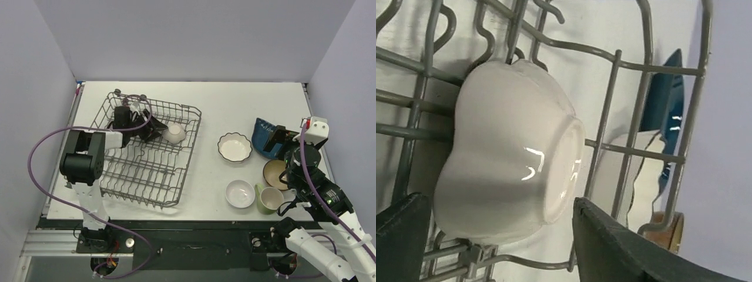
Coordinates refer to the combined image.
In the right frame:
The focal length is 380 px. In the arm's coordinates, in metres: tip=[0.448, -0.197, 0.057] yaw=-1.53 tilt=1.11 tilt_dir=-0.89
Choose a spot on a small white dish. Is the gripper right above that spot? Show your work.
Small white dish: pixel (511, 165)
Where the gripper would land: (475, 198)
Error right in the image: about 0.012 m
Error up in the image: about 0.013 m
Image right, in the arm's axes = (cos(yaw), sin(yaw)) = (cos(-1.53), sin(-1.53)) = (0.041, -0.999)
Image up, in the arm's axes = (-sin(yaw), cos(yaw)) = (0.999, 0.041)
Move = error right * image right + error up * image up = 0.012 * (0.041, -0.999) + 0.013 * (0.999, 0.041) = (0.013, -0.011) m
Target = tip + move = (0.448, -0.197) + (0.013, -0.011) = (0.461, -0.208) m
Length of the move = sqrt(0.013^2 + (-0.011)^2) = 0.017 m
Lined up (within 0.02 m)? 0.017 < 0.02, so yes
